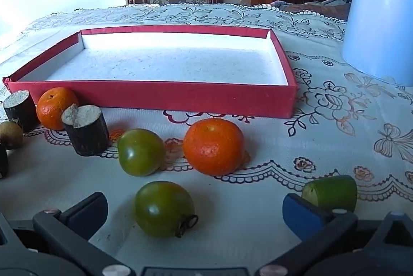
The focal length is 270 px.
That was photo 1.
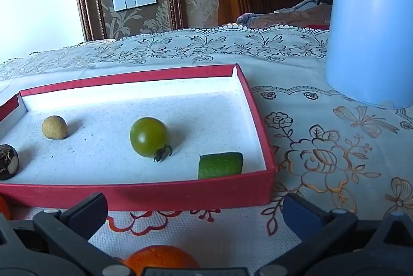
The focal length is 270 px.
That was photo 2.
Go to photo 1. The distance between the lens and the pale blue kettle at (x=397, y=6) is 10.5 inches.
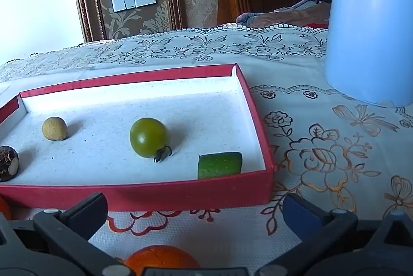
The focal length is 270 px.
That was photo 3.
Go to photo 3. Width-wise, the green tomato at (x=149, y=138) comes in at 1.3 inches.
